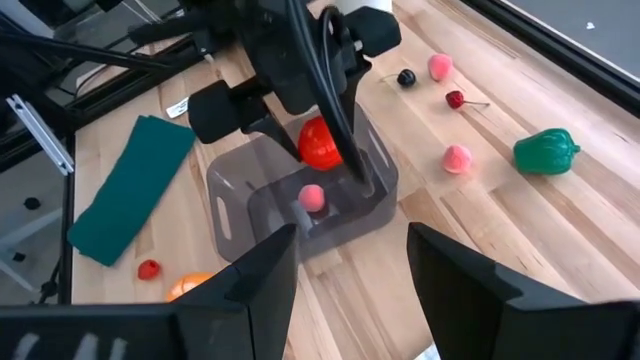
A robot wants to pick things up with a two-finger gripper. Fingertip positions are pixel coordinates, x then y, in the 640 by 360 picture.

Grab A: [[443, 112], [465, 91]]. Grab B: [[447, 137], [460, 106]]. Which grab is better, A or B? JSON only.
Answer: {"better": "A", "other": "finger_hits_object"}

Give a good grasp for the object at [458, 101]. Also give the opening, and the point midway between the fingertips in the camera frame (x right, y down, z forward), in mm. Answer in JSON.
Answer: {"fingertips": [[437, 101], [473, 101]], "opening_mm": 46, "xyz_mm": [171, -106, 430]}

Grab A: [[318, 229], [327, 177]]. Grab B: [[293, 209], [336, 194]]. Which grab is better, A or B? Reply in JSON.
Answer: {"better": "B", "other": "blocked"}

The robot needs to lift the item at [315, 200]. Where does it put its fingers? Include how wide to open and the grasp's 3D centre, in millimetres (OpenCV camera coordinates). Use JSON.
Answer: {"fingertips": [[297, 214], [332, 190]], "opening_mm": 53, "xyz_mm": [-14, 27, 408]}

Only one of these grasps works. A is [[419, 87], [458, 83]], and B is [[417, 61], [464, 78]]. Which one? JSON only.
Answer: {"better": "B", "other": "misses"}

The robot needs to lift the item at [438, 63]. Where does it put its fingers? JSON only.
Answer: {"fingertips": [[420, 72], [458, 70]]}

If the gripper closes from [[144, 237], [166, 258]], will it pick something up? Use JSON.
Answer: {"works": false, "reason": "misses"}

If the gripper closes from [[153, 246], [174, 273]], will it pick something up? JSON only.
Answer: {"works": false, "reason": "slips"}

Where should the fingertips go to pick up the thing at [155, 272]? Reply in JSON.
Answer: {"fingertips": [[142, 291], [166, 254]]}

